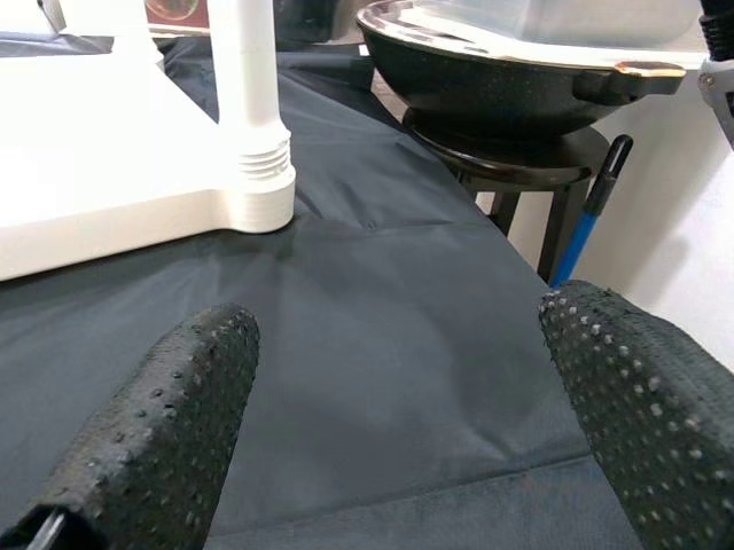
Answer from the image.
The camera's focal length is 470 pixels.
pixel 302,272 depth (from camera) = 32 centimeters
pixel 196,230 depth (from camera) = 32 centimeters
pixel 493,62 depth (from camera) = 45 centimeters
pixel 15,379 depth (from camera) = 23 centimeters
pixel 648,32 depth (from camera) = 47 centimeters
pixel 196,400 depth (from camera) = 7 centimeters
